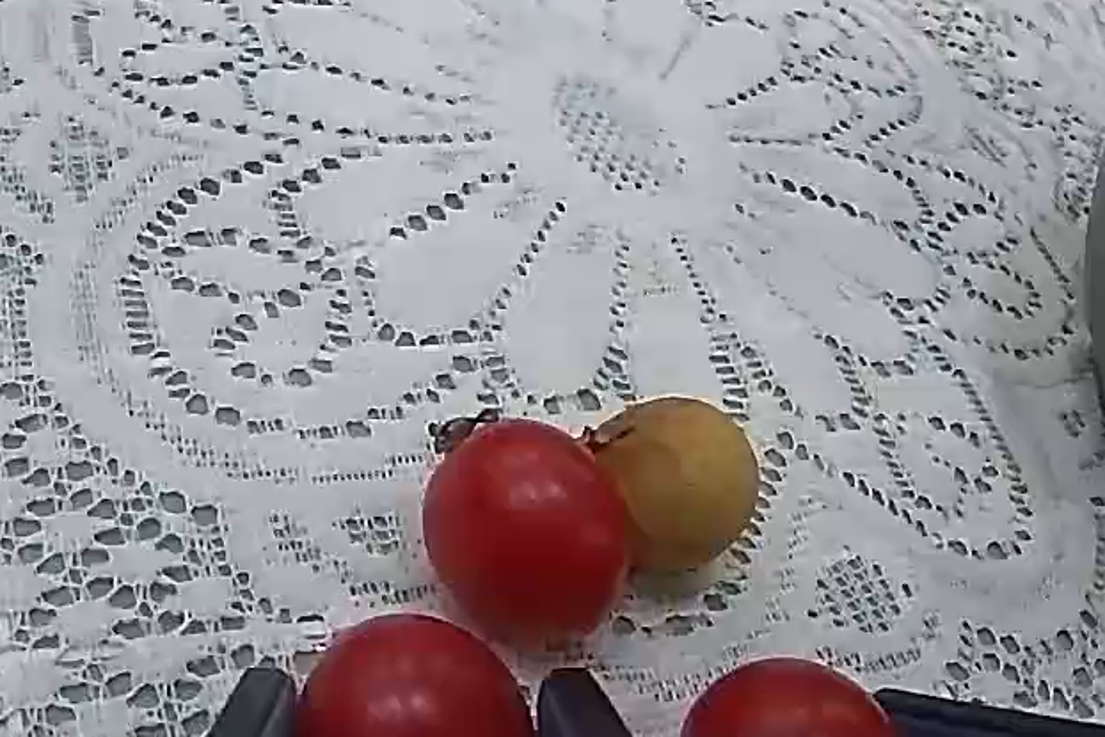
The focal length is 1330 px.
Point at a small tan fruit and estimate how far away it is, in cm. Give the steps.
Pixel: (675, 457)
Endpoints: (650, 400), (714, 556)
Span in pixels = √((714 - 650)² + (556 - 400)²) = 169 px
Actual span ≈ 2.5 cm
Distance from the camera = focal length × actual span / span in pixels = 1330 × 2.5 / 169 = 19.7 cm
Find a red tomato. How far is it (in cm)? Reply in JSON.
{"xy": [409, 721], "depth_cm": 14.2}
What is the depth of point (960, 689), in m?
0.203
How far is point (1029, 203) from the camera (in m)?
0.309
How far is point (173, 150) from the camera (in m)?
0.236
